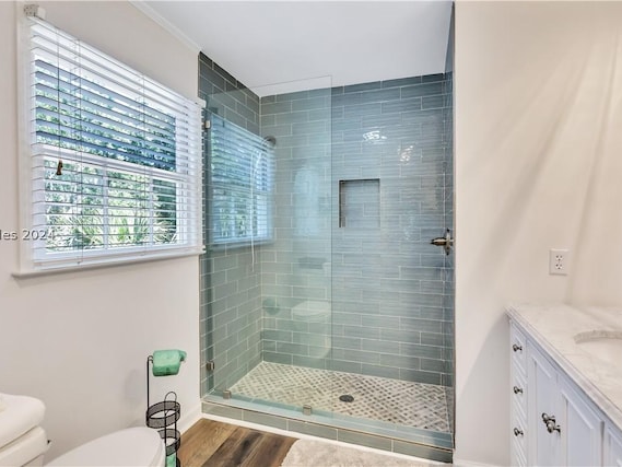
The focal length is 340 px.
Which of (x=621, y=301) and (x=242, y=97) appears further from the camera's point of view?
(x=242, y=97)

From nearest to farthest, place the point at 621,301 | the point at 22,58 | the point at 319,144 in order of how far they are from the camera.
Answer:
the point at 22,58
the point at 621,301
the point at 319,144

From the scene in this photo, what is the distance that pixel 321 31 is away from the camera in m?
2.10

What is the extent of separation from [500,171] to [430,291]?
4.43 ft

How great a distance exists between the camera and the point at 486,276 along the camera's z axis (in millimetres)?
1729

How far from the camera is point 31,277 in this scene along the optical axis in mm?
1337

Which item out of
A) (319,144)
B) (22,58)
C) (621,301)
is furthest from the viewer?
(319,144)

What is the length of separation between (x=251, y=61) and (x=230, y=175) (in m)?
0.86

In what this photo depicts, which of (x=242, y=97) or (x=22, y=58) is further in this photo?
(x=242, y=97)

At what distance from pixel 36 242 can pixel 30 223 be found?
0.08 m

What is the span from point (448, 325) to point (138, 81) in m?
2.56

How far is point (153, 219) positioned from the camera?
1.98 meters

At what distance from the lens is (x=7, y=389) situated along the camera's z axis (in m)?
1.25

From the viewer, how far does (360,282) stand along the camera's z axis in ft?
9.74

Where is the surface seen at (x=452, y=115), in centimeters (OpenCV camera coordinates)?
(82, -69, 196)

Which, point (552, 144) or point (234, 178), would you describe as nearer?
point (552, 144)

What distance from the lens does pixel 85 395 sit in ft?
5.11

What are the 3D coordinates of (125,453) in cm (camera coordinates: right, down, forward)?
(-70, 83, 126)

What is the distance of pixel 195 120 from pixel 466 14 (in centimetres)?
174

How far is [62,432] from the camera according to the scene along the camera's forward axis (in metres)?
1.46

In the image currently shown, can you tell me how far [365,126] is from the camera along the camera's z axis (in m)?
2.90

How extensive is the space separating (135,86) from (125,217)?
2.34 ft

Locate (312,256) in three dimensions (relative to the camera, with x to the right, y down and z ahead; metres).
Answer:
(0.01, 0.18, 2.56)
